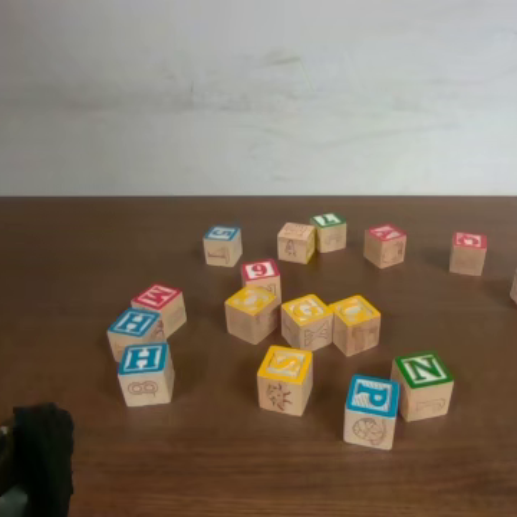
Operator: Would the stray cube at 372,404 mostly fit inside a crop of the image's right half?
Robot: Yes.
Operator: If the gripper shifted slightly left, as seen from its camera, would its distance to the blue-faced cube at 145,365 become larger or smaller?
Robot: Smaller.
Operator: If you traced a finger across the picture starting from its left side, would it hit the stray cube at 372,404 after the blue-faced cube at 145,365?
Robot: Yes.
